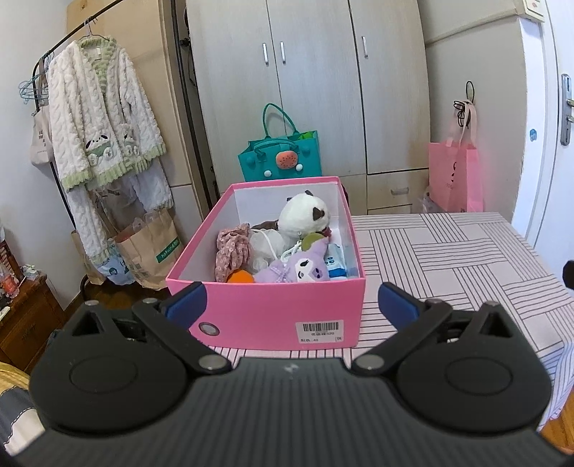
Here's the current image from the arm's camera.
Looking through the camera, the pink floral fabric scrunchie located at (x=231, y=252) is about 14.0in away.
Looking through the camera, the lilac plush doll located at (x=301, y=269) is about 14.1in away.
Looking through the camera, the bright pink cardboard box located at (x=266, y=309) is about 10.1in away.
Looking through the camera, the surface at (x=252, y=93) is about 41.3in away.
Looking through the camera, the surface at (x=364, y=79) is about 40.3in away.
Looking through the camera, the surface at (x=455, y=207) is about 34.3in away.
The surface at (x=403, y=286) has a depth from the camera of 14.4in.
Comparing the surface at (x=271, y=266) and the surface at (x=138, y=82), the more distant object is the surface at (x=138, y=82).
